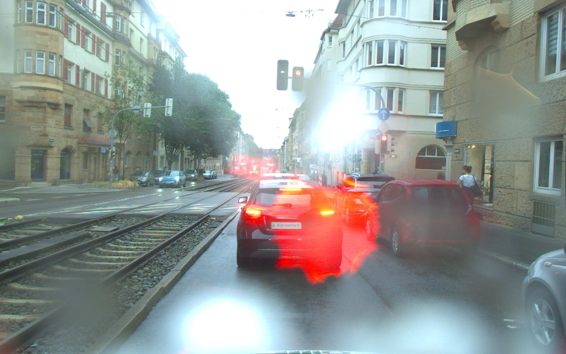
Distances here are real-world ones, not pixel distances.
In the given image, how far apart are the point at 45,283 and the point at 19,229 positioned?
6.65 m

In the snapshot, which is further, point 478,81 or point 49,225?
point 478,81

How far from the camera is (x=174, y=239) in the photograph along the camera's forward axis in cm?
1102

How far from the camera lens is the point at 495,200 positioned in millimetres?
14751

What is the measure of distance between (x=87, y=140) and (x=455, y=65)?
104ft

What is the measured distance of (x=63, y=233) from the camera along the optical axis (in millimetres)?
11714

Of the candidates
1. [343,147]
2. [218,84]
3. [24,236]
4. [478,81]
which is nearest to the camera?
[24,236]

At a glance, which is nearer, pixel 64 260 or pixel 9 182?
pixel 64 260

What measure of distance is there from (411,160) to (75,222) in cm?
2563

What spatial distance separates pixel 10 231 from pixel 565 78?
14150 mm

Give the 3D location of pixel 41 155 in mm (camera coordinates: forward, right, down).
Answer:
(34956, -18081, -1346)

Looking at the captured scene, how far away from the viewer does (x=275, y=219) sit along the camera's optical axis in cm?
757

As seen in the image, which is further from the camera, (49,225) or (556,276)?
(49,225)

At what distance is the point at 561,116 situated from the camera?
37.9 feet

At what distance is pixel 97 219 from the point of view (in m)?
14.5

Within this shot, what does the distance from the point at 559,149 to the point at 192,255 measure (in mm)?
9531

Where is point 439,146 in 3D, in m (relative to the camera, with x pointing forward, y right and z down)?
(34.79, 11.11, -1.96)

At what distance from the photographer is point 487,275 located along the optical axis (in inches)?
295

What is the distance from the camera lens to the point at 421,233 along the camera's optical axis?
897cm

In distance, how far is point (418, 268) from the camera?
8.40 metres

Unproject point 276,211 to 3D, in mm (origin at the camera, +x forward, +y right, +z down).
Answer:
(7576, -185, 558)

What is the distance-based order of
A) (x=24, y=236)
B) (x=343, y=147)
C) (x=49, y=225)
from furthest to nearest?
(x=343, y=147) > (x=49, y=225) > (x=24, y=236)

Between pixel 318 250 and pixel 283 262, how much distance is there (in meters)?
0.92
